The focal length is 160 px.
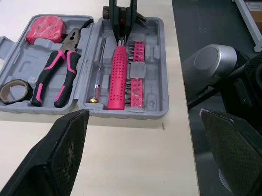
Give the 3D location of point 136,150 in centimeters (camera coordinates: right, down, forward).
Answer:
(0.6, 6.4, 20.1)

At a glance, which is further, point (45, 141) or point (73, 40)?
point (73, 40)

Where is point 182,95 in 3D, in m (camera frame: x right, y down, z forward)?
(0.075, -0.006, 0.241)

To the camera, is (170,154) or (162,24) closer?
(170,154)

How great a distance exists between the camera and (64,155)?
64 millimetres

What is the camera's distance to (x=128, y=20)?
0.779 ft

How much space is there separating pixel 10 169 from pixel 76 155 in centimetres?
17.3

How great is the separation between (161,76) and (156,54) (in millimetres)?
43

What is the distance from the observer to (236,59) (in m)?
0.328

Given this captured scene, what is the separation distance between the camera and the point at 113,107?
8.15 inches

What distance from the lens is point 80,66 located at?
23.9 cm

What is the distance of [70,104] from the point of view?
20.8cm

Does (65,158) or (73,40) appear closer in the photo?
(65,158)

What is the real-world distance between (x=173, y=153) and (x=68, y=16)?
0.979ft

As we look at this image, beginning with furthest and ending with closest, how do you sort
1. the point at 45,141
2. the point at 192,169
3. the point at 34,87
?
1. the point at 34,87
2. the point at 192,169
3. the point at 45,141

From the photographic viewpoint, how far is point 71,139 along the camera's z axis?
0.071 metres

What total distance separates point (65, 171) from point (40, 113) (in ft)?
0.622

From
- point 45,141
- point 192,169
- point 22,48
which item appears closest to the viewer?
point 45,141

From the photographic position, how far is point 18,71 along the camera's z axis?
0.251m

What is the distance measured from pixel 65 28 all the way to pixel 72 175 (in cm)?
29.9

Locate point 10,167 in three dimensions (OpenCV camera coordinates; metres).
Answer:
(-0.146, 0.082, 0.190)

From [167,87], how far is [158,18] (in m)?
0.149

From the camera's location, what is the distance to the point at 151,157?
0.647ft
